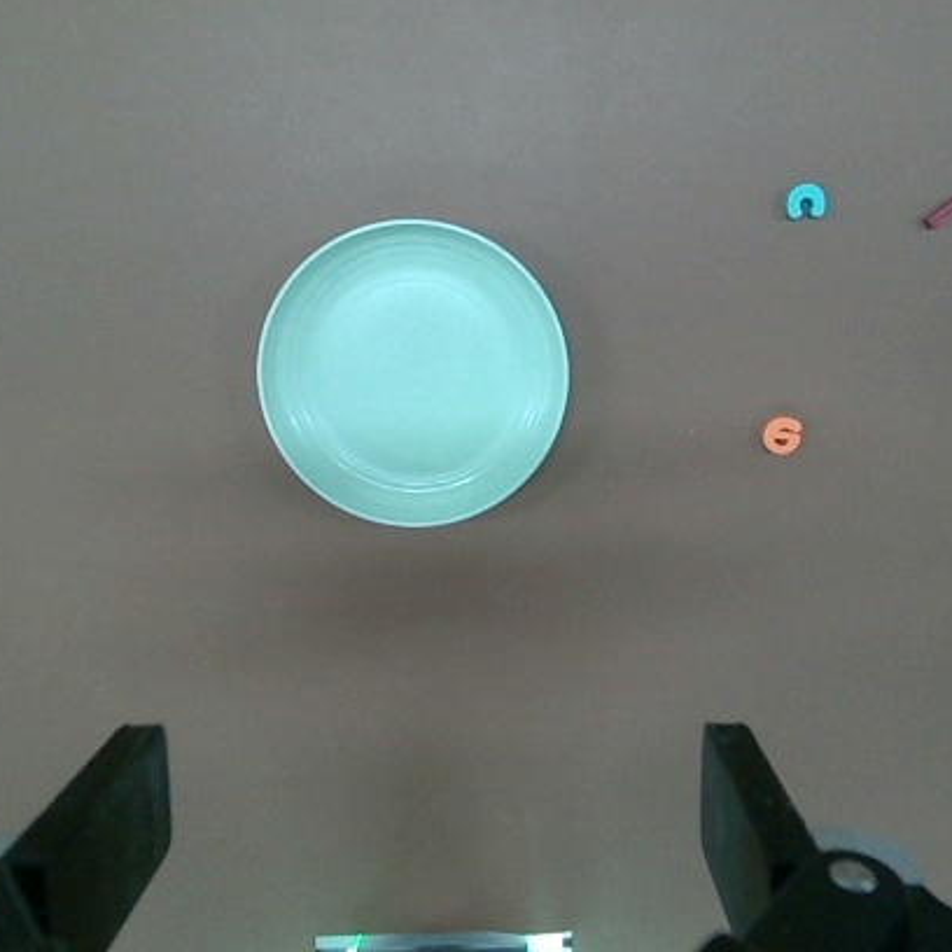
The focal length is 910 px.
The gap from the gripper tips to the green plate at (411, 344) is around 44 centimetres.
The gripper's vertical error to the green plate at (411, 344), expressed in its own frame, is 6 centimetres up.
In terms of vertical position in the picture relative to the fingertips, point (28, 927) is further down.
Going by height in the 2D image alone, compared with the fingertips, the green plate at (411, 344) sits higher.
